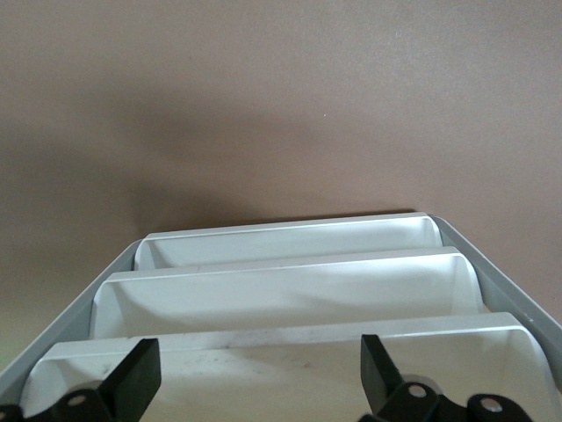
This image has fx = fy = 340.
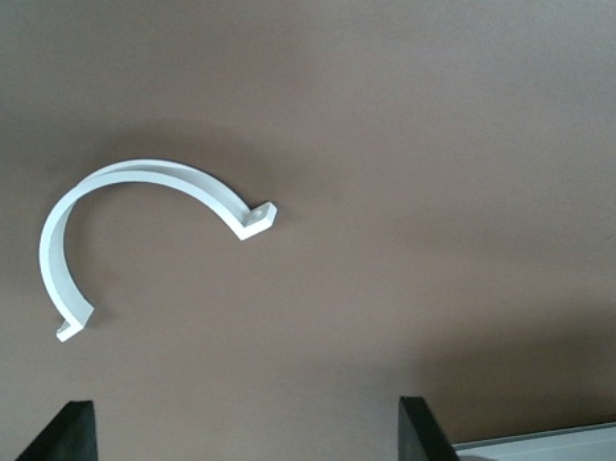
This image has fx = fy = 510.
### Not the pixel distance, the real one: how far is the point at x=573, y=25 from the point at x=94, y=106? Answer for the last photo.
0.298 meters.

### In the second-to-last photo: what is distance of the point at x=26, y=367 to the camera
0.176 meters.

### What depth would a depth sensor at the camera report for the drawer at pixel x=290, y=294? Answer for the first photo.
0.243 meters.

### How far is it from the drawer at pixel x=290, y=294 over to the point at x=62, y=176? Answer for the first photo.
0.226 meters.

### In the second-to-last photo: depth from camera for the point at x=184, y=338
0.179 meters.

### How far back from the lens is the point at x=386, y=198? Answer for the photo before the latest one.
0.302 meters.

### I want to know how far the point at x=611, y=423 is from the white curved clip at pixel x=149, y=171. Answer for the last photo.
0.432 meters.

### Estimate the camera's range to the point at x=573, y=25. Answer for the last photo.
0.303 meters.

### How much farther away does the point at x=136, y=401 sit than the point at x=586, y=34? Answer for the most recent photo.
0.140 meters.

